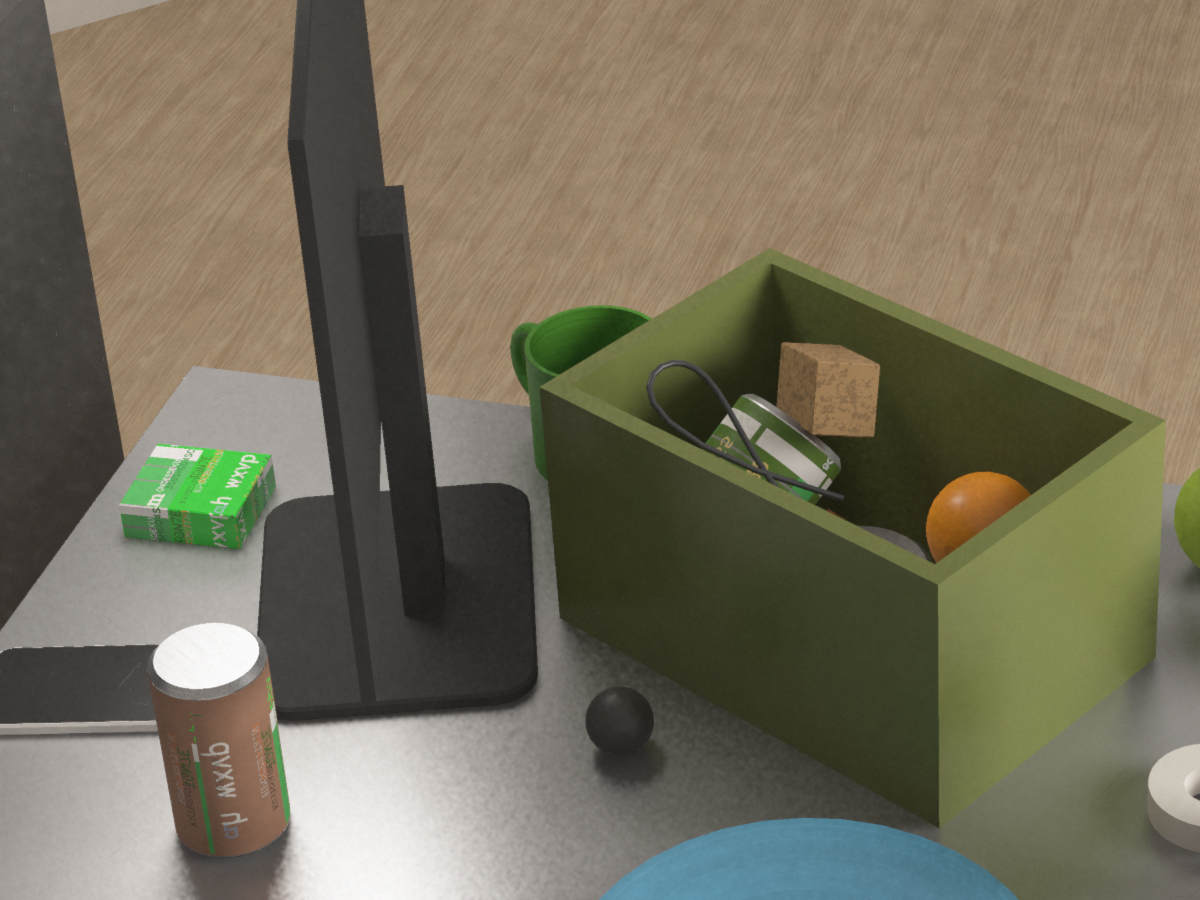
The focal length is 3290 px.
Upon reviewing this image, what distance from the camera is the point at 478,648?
77.96 inches

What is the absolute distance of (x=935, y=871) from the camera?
178.4cm

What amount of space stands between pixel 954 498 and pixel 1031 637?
92mm

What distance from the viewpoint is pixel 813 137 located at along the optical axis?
14.397 ft

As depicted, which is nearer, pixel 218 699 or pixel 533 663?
pixel 218 699

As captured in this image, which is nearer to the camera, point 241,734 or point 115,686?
point 241,734

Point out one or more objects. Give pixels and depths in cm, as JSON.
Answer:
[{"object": "ball", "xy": [619, 721], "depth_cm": 188.0}, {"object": "monitor", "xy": [367, 381], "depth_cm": 185.9}]

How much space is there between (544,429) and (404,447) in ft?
0.27

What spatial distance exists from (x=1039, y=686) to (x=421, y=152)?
266.2cm

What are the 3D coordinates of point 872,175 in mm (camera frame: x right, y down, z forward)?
(356, -358, 4296)

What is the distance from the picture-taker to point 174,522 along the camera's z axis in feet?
6.88

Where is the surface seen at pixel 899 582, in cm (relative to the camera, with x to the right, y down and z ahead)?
(16.0, 7.1, 176.2)

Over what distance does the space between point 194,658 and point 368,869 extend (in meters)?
0.15

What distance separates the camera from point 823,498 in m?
2.09

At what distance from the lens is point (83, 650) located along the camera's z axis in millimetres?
2006

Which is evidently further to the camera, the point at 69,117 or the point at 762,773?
the point at 69,117

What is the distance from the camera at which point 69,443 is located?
2273mm

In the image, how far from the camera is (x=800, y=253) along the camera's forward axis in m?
4.15
